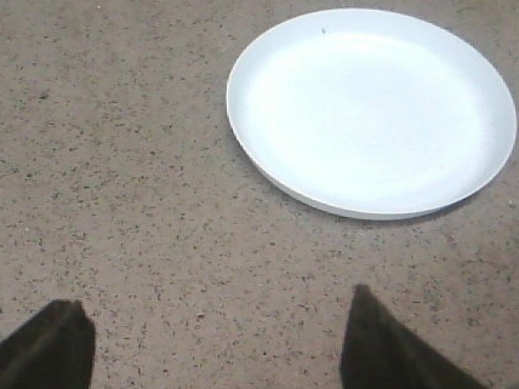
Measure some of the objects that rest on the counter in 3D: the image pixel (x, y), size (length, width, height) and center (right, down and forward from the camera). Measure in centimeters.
1. white plate: [355, 113], [17.6, 17.4, 1.6], [7.0, -5.8, 40.2] cm

